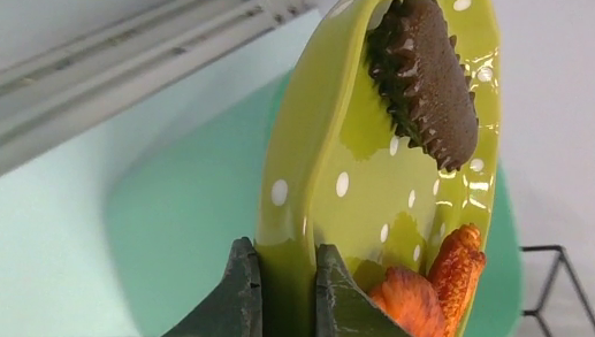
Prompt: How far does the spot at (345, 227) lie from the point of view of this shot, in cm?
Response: I'd say 16.6 cm.

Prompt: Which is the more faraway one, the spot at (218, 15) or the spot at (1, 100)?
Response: The spot at (218, 15) is the farther one.

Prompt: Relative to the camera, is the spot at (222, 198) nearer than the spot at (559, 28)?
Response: Yes

